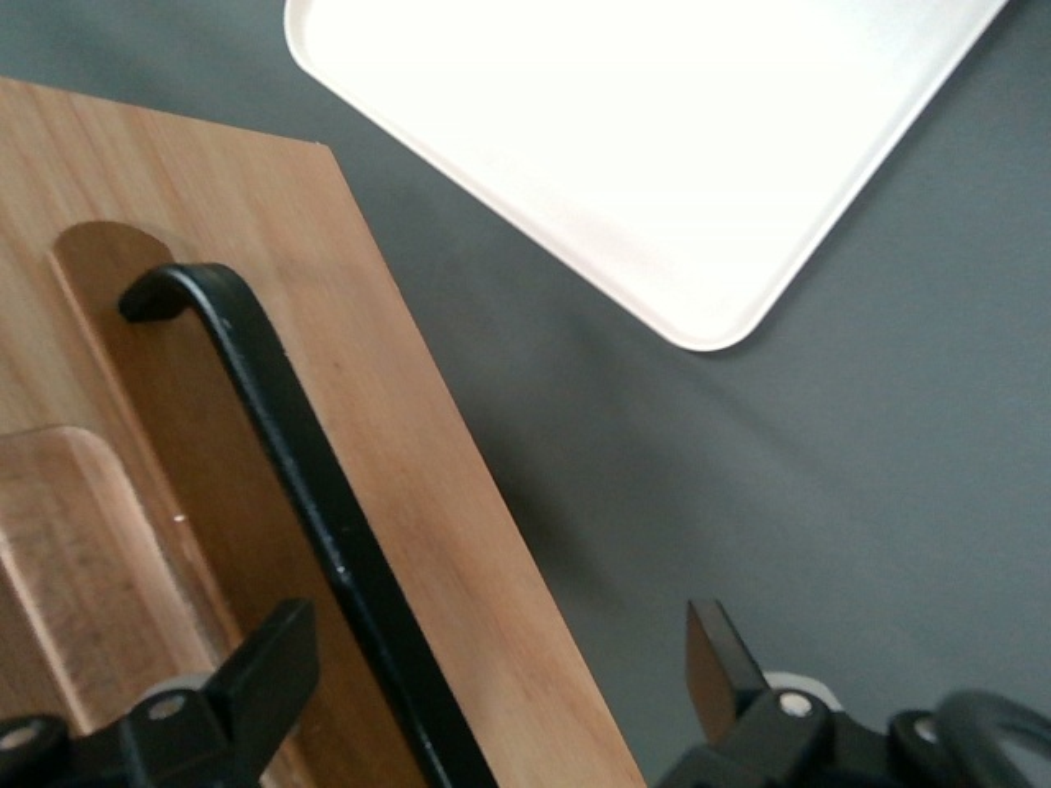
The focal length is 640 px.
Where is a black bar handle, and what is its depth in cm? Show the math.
Pixel: (312, 491)
Edge pixels: (162, 265), (482, 752)
Apparent span = √((482 − 162)² + (752 − 265)²) = 583 px
Physical span ≈ 14.4 cm
Depth = focal length × physical span ÷ apparent span = 640 × 14.4 ÷ 583 = 15.8 cm
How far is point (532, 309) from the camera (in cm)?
40.4
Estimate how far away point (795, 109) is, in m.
0.314
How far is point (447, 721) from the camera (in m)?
0.145
